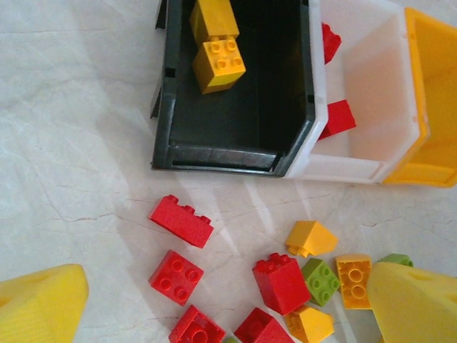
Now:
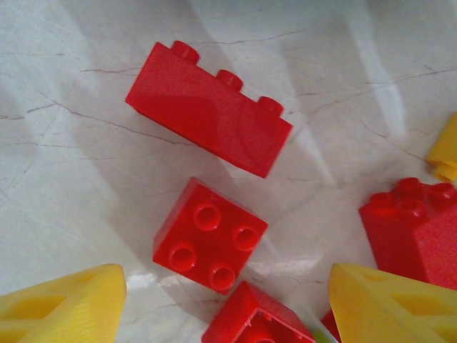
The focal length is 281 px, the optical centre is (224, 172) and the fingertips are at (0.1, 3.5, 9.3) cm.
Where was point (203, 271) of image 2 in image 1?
[174, 291]
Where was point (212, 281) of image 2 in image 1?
[177, 297]
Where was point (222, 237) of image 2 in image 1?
[183, 275]
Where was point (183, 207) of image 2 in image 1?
[166, 262]
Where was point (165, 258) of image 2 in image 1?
[157, 284]
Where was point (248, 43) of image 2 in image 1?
[198, 189]
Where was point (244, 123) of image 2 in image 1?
[193, 226]
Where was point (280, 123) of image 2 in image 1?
[209, 226]
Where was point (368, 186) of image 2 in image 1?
[257, 256]
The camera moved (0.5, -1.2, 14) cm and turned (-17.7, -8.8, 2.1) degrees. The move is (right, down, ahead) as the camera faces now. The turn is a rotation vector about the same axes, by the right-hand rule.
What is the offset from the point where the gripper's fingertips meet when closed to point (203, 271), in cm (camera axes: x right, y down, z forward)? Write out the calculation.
Match in image 1: (174, 291)
Lens distortion: small
Without the rotation = (174, 291) rotated by (17.7, 8.8, -2.1) degrees = (223, 198)
Shift in y = 198 - 271 = -73 px
Pixels from centre = 198 - 172 = 26 px
Depth = (focal length · move down - pixels from centre · move ahead) / shift = (281 · (-1.2) - 26 · 14) / (-73) = (-337.2 - 364) / (-73) = -701.2 / (-73) = 9.6 cm
Right of the camera = (x - centre x) · depth / focal length = (203 - 224) · 9.6 / 281 = -0.7 cm
Down from the camera = (y - centre y) · depth / focal length = (271 - 172) · 9.6 / 281 = 3.4 cm
Offset = (right, down, depth) - fingertips = (-0.7, 3.4, 9.6) - (0.1, 3.5, 9.3) = (-0.8, -0.1, 0.3) cm
Is that point where the fingertips would close? yes
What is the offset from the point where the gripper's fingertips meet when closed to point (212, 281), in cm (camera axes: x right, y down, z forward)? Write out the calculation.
Match in image 1: (177, 297)
Lens distortion: small
Without the rotation = (177, 297) rotated by (17.7, 8.8, -2.1) degrees = (226, 203)
Shift in y = 203 - 281 = -78 px
Pixels from centre = 203 - 172 = 31 px
Depth = (focal length · move down - pixels from centre · move ahead) / shift = (281 · (-1.2) - 31 · 14) / (-78) = (-337.2 - 434) / (-78) = -771.2 / (-78) = 9.9 cm
Right of the camera = (x - centre x) · depth / focal length = (212 - 224) · 9.9 / 281 = -0.4 cm
Down from the camera = (y - centre y) · depth / focal length = (281 - 172) · 9.9 / 281 = 3.8 cm
Offset = (right, down, depth) - fingertips = (-0.4, 3.8, 9.9) - (0.1, 3.5, 9.3) = (-0.5, 0.3, 0.6) cm
Is that point where the fingertips would close? yes
